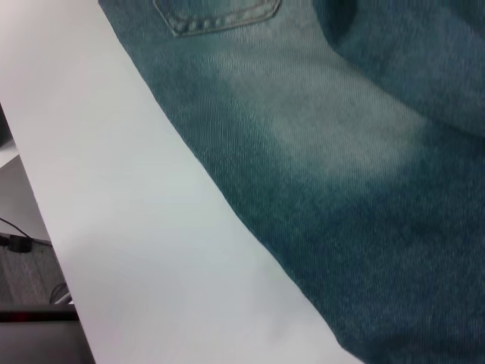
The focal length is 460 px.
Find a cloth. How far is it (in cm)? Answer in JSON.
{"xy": [359, 189], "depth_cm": 22.4}
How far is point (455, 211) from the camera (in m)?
0.204
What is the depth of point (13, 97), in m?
0.361
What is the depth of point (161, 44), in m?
0.301
